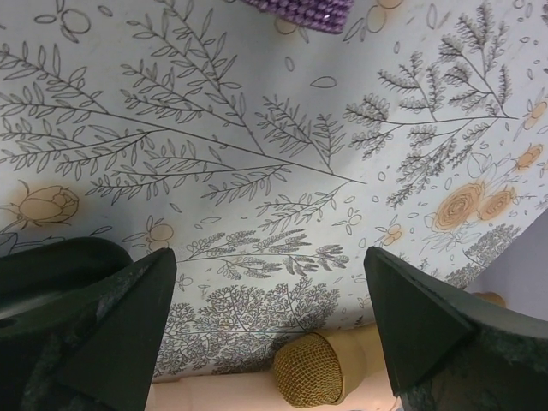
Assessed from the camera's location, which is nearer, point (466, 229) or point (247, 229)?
point (247, 229)

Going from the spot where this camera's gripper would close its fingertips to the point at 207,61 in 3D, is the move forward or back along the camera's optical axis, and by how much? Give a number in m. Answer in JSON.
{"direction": "back", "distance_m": 0.025}

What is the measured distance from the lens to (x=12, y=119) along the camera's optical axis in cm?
11.1

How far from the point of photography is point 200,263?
0.182m

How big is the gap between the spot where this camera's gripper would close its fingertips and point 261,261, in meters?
0.052

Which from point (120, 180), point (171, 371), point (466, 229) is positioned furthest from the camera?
point (466, 229)

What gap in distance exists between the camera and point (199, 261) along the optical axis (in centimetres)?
18.1

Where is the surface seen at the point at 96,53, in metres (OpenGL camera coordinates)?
(-0.053, 0.045, -0.110)

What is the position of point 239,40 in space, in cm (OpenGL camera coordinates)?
(-1.2, 5.5, -12.4)

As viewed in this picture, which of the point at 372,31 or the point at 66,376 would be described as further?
the point at 372,31

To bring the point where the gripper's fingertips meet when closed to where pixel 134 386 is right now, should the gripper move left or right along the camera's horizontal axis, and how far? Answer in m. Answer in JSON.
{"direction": "left", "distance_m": 0.038}

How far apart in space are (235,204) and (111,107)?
2.61 inches

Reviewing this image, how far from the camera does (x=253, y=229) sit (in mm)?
182

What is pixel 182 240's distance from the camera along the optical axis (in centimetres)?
16.7

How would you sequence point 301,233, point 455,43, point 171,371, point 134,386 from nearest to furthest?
point 134,386, point 455,43, point 301,233, point 171,371

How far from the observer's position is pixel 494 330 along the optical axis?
6.4 cm

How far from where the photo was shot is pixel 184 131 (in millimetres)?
136

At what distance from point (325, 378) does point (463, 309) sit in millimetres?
176

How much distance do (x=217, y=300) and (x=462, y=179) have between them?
164 mm

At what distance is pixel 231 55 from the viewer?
0.126m

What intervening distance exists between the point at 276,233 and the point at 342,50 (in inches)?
3.59

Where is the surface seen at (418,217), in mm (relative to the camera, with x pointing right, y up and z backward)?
(91, -8, -235)

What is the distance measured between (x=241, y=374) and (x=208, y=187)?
0.157m

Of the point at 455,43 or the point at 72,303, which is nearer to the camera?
the point at 72,303

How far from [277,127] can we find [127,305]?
8.8 centimetres

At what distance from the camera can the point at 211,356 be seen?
23.8 centimetres

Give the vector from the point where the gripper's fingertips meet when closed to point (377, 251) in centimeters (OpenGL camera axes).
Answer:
(4.0, 0.3, 1.1)
